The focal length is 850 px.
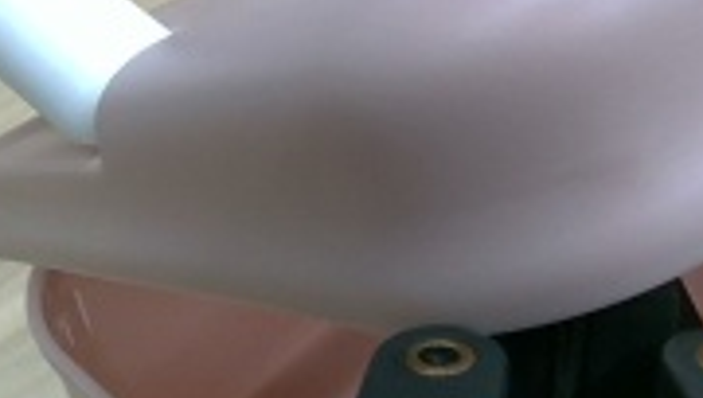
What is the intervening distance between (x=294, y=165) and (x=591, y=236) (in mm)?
32

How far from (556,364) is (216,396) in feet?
0.710

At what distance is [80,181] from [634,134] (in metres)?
0.092

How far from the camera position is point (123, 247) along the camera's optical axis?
13.7 cm

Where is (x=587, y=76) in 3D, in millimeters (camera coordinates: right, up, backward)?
(22, 11, -75)

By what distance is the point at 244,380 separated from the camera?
0.954ft

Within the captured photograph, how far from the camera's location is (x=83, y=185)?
139 millimetres

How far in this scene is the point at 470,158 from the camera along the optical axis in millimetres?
77

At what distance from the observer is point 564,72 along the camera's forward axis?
0.245 feet

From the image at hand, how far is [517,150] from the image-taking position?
7.7 centimetres

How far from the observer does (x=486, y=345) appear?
0.242 feet

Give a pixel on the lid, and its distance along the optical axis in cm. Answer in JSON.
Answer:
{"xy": [576, 68], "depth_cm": 7.5}

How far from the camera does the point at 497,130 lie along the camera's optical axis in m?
0.076

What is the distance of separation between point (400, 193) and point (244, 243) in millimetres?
29

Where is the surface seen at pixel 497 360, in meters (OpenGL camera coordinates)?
(0.013, -0.014, -0.071)
